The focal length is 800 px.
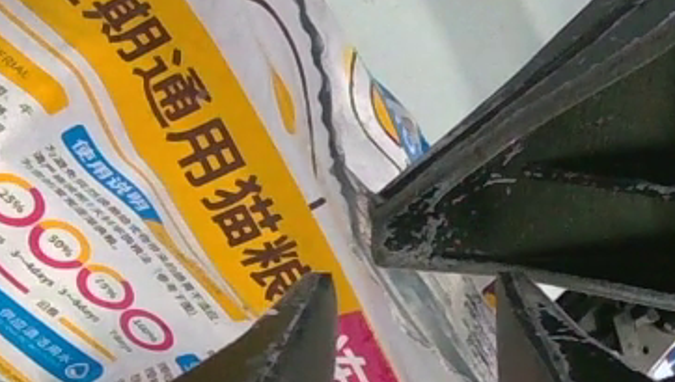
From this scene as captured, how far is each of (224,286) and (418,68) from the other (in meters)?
0.301

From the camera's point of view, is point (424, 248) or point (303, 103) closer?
point (424, 248)

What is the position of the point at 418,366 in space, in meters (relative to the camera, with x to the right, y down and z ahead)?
(0.021, 0.044, 0.200)

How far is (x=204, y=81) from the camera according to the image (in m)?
0.191

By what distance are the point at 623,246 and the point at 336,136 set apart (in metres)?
0.071

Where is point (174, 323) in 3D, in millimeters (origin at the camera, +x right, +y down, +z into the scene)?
(-49, 40, 249)

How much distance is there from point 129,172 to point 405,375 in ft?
0.290

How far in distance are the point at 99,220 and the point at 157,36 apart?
68mm

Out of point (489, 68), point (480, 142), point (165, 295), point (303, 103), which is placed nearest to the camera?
point (480, 142)

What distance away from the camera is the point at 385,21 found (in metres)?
0.488

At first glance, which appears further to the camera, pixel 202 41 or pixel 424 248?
pixel 202 41

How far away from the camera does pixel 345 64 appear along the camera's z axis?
0.212m

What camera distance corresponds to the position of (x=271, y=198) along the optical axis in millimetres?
199

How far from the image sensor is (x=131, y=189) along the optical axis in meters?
0.219

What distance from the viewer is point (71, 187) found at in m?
0.228

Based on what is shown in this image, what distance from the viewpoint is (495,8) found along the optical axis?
20.81 inches

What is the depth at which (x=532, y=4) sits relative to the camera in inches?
21.45

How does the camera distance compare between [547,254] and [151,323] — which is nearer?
[547,254]

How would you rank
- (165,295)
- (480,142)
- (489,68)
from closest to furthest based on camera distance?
(480,142)
(165,295)
(489,68)

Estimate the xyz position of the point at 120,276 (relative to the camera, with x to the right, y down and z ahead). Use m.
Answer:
(-0.064, 0.026, 0.247)

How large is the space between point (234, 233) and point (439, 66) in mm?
321

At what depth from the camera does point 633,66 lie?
135 mm

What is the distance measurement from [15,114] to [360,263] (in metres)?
0.099
